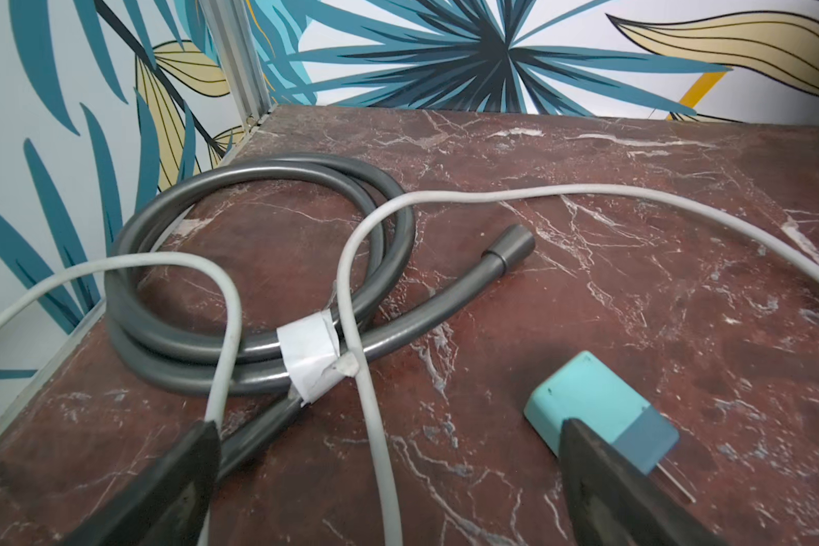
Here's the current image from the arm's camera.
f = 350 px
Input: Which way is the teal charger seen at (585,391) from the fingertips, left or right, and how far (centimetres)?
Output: right 9.0
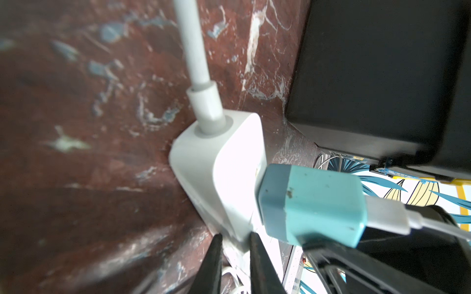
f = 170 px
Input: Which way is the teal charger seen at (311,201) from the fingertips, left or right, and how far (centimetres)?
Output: right 3.5
